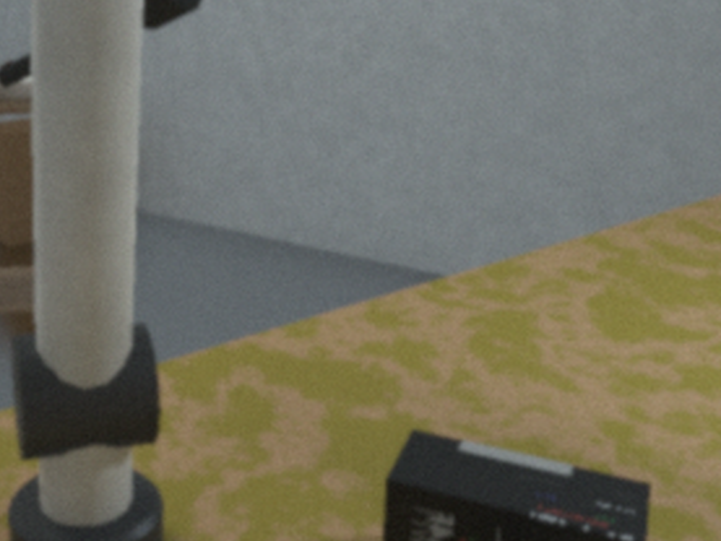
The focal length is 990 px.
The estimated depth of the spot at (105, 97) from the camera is 444mm.
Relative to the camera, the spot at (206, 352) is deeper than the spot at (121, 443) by 309mm.
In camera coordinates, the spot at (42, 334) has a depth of 515mm.
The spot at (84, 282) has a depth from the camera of 491mm.
